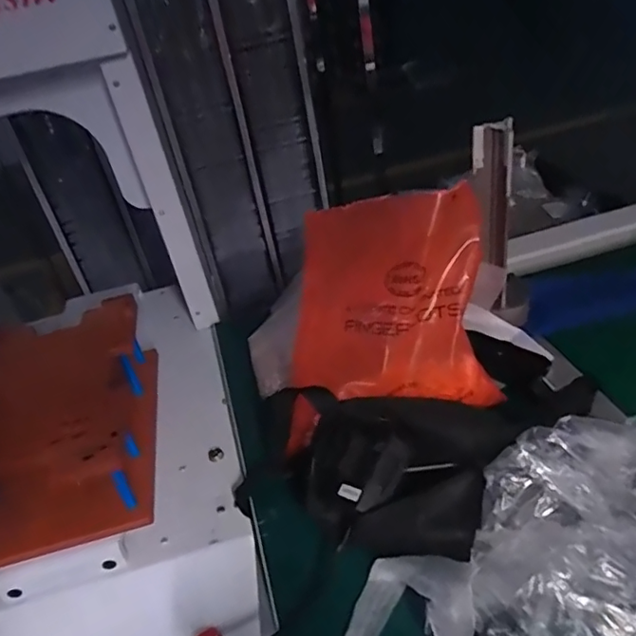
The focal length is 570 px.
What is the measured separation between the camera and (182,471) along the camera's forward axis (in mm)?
637

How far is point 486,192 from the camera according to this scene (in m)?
0.62

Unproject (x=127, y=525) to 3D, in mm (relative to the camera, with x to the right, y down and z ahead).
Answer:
(-176, 192, 523)

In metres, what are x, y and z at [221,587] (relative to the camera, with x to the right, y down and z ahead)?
(-0.093, 0.259, 0.544)

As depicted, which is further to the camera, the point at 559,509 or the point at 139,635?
the point at 139,635

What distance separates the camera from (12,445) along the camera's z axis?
0.50 m

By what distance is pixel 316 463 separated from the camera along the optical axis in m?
0.51

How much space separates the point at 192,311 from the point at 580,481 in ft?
1.83

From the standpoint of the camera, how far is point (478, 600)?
435mm

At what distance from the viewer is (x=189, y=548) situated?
55.5cm

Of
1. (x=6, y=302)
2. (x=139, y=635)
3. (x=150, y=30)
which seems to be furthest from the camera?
(x=150, y=30)

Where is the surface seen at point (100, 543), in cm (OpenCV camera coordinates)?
(-20.6, 21.3, 53.4)

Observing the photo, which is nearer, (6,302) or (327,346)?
(327,346)

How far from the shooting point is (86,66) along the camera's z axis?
591 millimetres

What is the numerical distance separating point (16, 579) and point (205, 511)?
0.593ft

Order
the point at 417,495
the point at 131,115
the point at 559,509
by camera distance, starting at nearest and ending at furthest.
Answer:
the point at 559,509
the point at 417,495
the point at 131,115

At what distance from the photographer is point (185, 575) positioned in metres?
0.55

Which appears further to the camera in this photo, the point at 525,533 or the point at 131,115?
the point at 131,115

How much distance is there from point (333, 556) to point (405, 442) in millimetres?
115

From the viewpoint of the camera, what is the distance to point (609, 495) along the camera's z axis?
17.01 inches

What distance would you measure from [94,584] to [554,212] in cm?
105.0

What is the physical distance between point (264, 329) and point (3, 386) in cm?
31.3

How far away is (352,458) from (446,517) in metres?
0.09
